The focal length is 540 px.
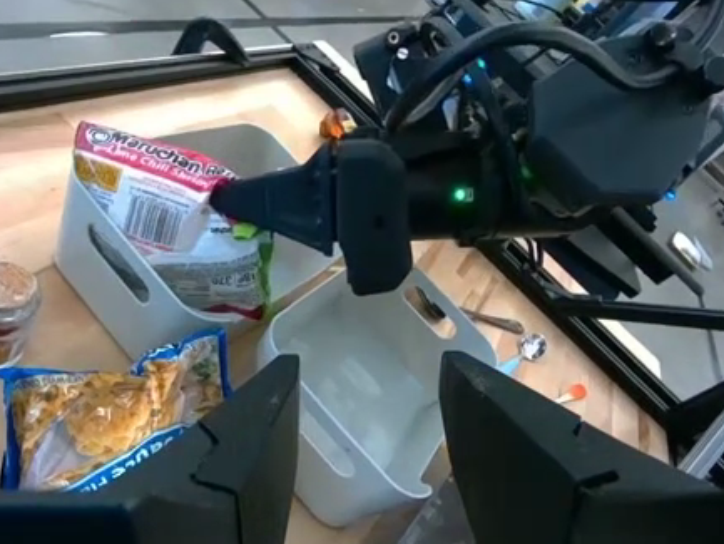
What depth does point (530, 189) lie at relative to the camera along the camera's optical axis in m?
0.26

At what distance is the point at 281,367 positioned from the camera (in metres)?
0.10

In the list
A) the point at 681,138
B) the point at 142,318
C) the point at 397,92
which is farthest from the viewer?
the point at 142,318

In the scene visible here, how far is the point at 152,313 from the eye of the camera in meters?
0.30

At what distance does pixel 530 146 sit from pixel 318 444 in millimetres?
199

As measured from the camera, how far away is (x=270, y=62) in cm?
70.8

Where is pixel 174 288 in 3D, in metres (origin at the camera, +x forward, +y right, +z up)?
(0.309, -0.110, -0.010)

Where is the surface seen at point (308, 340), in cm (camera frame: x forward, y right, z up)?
(44.1, -4.5, -5.6)

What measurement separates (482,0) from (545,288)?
0.73m

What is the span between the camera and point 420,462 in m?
0.37

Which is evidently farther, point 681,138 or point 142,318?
point 142,318

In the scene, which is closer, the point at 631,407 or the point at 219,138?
the point at 219,138

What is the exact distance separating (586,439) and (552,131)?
0.580 ft

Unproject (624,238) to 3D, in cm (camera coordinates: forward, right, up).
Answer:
(114.1, 53.1, 6.8)

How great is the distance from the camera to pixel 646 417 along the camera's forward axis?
0.74m

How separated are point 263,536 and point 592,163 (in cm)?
19.7

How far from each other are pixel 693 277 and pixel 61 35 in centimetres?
219.4

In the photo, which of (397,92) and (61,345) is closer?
(397,92)

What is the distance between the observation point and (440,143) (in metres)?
0.28

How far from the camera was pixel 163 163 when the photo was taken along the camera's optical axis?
0.30 meters

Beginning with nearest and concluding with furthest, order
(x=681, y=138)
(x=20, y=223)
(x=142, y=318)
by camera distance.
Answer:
(x=681, y=138) < (x=142, y=318) < (x=20, y=223)

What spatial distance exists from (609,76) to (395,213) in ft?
0.32

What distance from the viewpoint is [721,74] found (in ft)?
0.71
